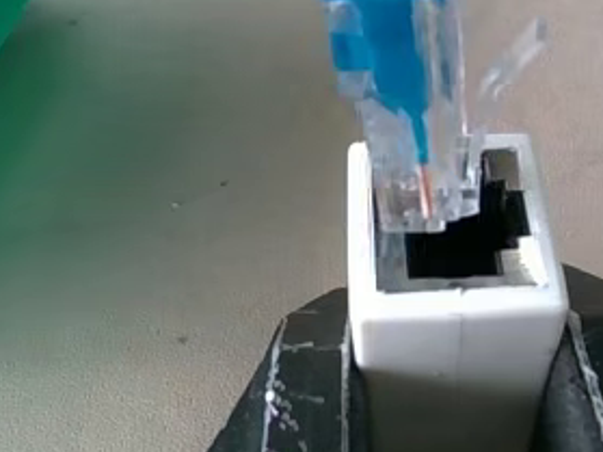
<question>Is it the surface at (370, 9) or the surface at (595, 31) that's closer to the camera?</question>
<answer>surface at (370, 9)</answer>
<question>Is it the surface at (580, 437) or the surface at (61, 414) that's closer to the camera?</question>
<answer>surface at (580, 437)</answer>
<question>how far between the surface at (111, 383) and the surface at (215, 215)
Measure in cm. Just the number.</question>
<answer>2.8</answer>
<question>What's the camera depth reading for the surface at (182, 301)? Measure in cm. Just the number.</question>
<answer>11.1</answer>
